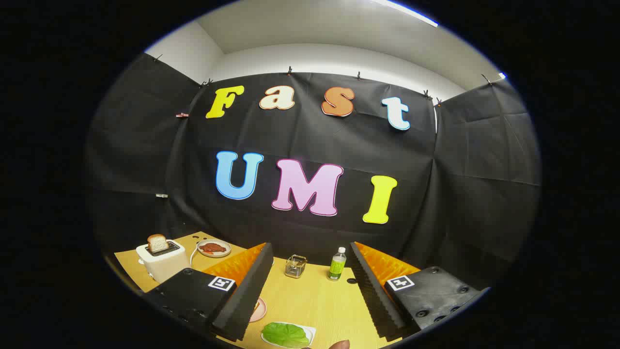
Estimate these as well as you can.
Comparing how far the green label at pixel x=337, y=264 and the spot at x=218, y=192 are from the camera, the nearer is the green label at pixel x=337, y=264.
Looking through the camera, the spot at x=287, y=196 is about 0.82 m away.
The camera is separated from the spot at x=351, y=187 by 0.80 m.
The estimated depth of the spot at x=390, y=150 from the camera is 0.78 m.
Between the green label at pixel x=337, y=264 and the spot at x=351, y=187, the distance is 0.43 m.
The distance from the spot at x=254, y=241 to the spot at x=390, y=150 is 0.98 m.
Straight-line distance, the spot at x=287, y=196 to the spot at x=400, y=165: 0.64 m.
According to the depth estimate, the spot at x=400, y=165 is 0.78 m from the camera.
